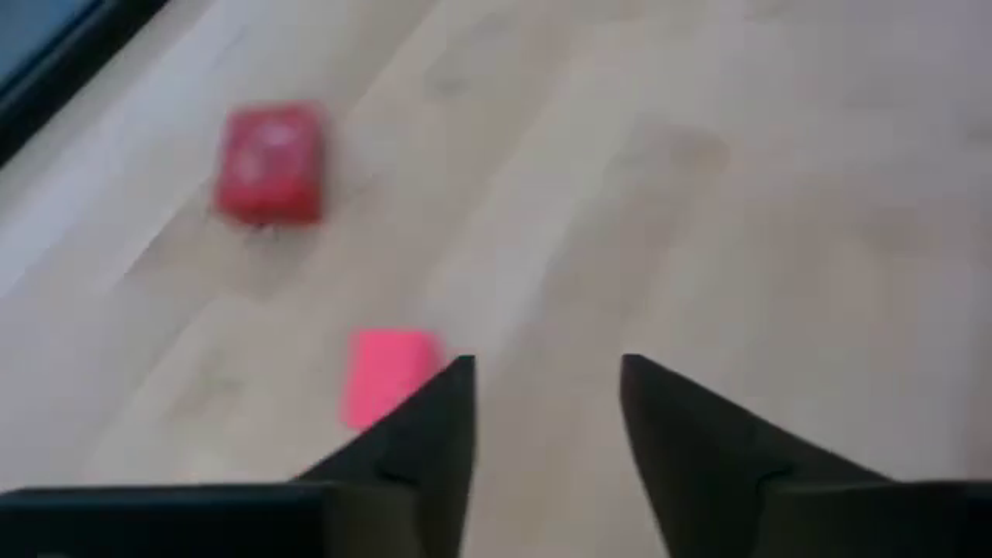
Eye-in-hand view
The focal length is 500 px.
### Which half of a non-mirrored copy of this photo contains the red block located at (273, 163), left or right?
left

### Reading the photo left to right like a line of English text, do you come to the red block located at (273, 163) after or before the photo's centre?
before

